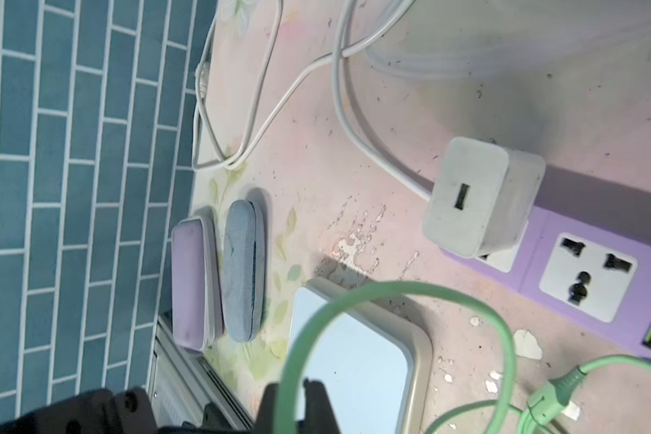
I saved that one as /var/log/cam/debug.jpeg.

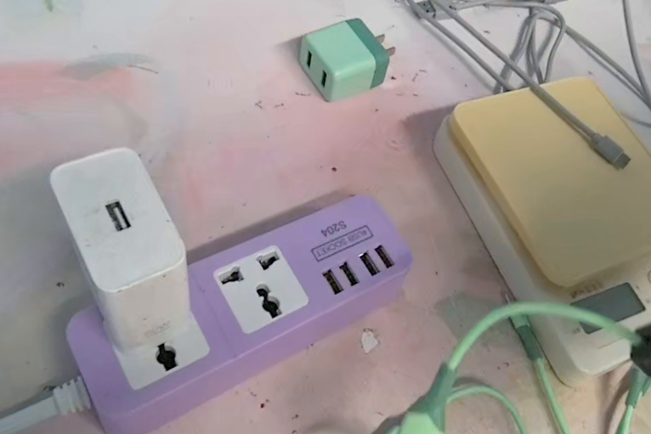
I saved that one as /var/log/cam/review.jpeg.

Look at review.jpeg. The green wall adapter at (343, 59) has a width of two inches.
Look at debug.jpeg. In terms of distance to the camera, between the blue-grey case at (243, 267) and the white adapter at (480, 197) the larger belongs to the blue-grey case.
